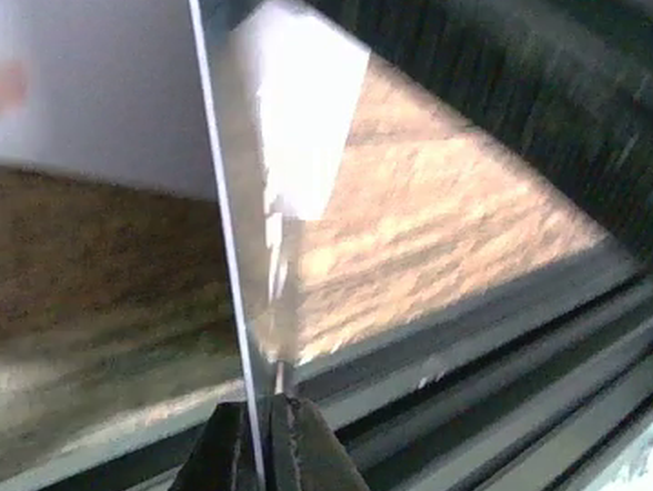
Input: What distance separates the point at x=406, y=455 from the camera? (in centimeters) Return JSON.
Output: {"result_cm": 18.7}
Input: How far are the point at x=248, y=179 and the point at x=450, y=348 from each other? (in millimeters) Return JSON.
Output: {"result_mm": 124}
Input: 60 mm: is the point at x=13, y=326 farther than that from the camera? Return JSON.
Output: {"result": true}
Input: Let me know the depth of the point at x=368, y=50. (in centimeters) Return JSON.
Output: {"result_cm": 6.3}
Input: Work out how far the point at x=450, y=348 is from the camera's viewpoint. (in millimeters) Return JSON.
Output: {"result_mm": 214}
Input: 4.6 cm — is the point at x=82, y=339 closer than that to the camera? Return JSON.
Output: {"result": false}
